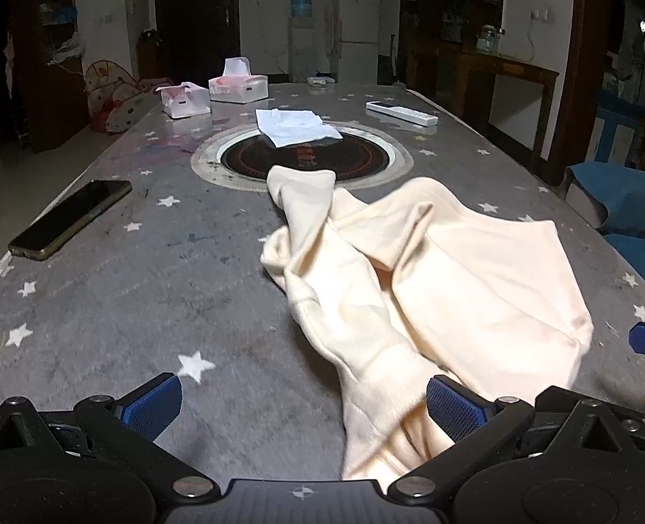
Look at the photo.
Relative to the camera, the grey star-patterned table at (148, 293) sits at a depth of 0.276 m.
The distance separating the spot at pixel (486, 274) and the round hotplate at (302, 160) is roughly 0.313 m.
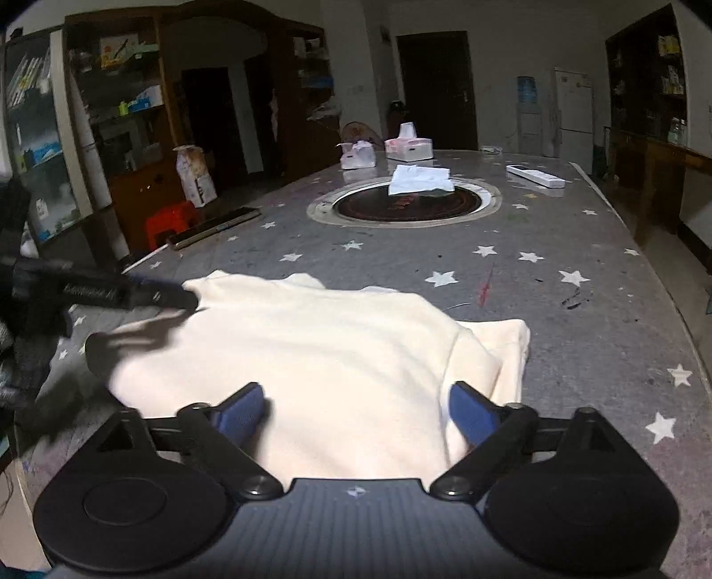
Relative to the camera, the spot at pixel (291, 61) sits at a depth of 2.970 m.
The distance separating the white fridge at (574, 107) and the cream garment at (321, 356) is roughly 4.667 m.
